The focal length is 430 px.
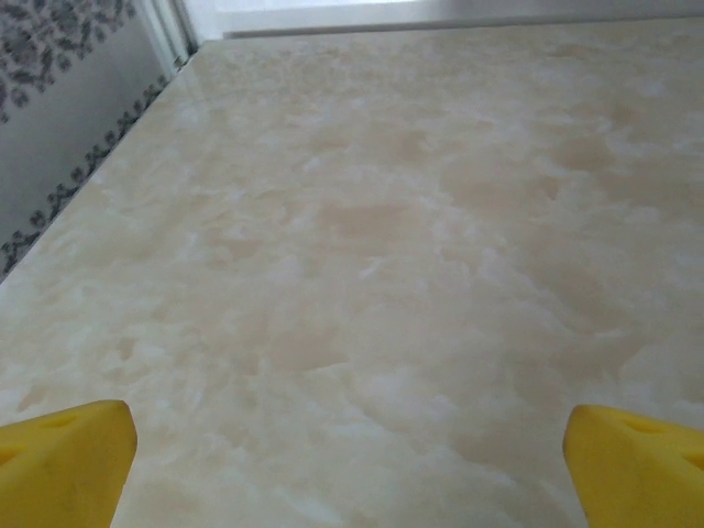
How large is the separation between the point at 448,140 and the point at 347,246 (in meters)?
0.119

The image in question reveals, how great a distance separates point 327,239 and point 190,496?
5.78 inches

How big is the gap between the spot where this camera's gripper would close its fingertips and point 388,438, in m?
0.094

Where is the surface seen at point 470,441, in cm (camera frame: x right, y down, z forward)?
(5.1, 7.0, 17.4)

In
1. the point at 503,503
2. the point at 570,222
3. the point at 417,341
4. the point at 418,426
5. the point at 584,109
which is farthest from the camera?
the point at 584,109

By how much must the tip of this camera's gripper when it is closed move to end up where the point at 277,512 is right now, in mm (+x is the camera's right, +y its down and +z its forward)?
(-27, 60, 72)

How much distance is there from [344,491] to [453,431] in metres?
0.050

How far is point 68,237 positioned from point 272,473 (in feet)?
0.713

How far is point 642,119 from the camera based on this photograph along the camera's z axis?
11.54 inches

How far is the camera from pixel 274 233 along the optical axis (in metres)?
0.265

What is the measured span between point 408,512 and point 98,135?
1.419 feet

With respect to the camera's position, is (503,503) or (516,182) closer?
(503,503)

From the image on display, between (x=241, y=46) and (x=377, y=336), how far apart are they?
0.381 m

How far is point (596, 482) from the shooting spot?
0.084 meters

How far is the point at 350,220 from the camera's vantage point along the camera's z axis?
26.4cm

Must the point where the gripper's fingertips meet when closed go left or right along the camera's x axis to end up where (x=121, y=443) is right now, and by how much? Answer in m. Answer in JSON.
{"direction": "left", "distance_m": 0.048}

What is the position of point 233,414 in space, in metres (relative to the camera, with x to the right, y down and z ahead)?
(-0.050, 0.066, 0.193)

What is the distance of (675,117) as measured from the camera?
290 mm

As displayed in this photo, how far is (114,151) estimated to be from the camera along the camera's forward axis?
34.9 centimetres

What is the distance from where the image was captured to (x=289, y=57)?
0.421m

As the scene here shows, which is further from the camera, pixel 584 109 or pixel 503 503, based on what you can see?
pixel 584 109

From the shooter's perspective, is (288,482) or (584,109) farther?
(584,109)

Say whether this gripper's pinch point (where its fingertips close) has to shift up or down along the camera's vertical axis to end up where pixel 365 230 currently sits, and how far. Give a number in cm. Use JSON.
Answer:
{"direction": "up", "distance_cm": 5.6}

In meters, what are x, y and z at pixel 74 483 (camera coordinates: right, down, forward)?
(-0.048, 0.038, 0.076)

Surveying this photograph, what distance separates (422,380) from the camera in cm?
19.3

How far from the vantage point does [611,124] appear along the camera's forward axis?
11.57 inches

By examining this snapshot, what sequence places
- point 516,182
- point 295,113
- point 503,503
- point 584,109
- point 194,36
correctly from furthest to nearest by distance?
point 194,36 → point 295,113 → point 584,109 → point 516,182 → point 503,503
